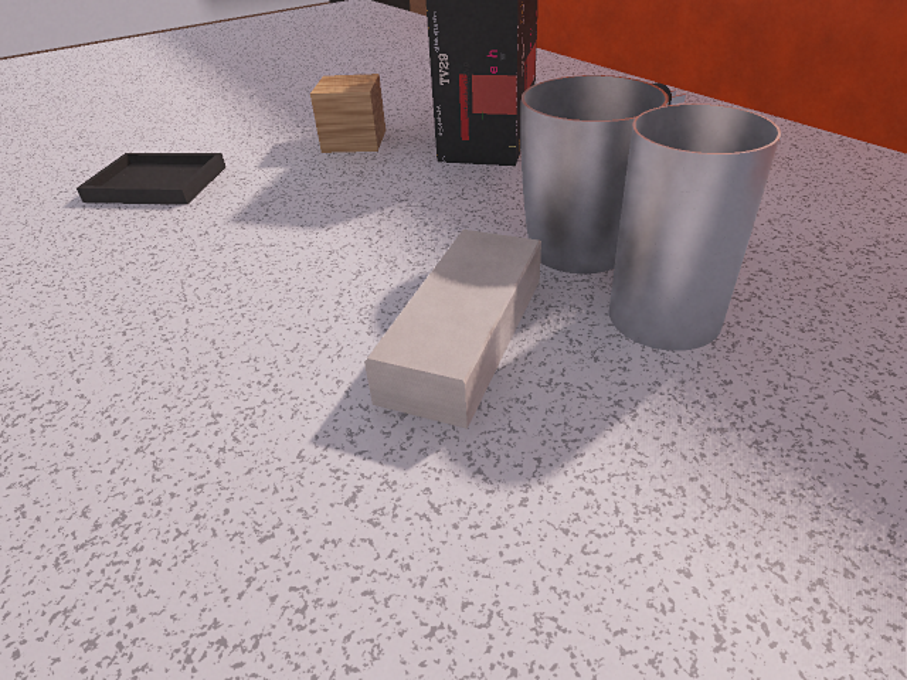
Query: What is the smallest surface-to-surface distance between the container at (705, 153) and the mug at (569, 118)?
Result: 14 millimeters.
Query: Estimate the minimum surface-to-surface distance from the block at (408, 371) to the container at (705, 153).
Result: 42 millimeters.
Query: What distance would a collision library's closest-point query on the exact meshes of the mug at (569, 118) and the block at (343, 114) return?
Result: 189 millimeters.
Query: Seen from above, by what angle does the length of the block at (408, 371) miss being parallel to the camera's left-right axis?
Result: 69°.
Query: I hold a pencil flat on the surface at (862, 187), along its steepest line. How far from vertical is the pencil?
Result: 90°.
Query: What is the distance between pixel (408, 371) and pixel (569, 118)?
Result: 205 millimeters.
